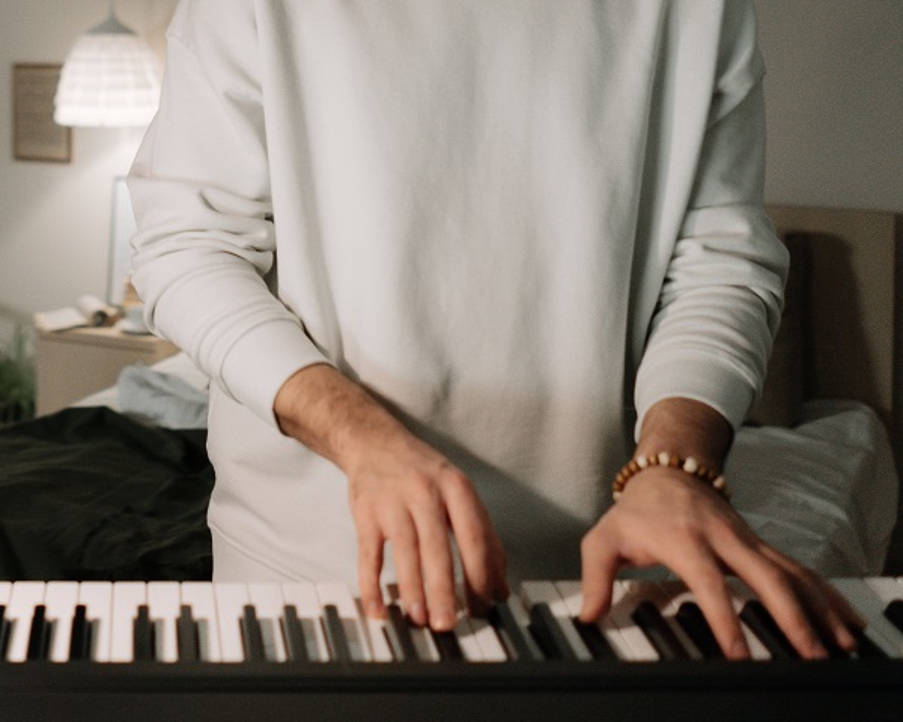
The z-distance from the camera to pixel (623, 235) is 1.6 m.
Along the camera's viewing axis, pixel (387, 9) is 1.6 m out.
The depth at the white lampshade is 4.7 m.
Checking the piano key near (164, 618) against the sweatshirt cuff near (694, 387), the one with less depth is the piano key.
Of the white piano key near (557, 611) and pixel (804, 136), the one nearer the lens is the white piano key near (557, 611).
